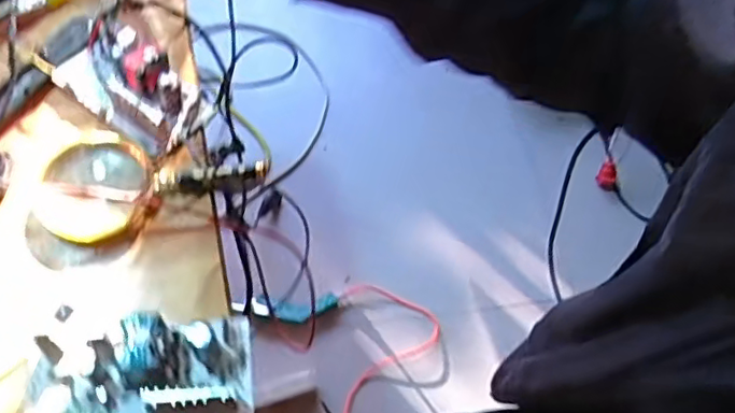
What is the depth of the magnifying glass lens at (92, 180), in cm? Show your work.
Edge pixels: (34, 185), (149, 185)
True size ≈ 8.7 cm
Size in the image = 149 - 34 = 115 px
Focal length ≈ 650 px
Depth = focal length * true size / size in the image = 650 * 8.7 / 115 = 49.2 cm
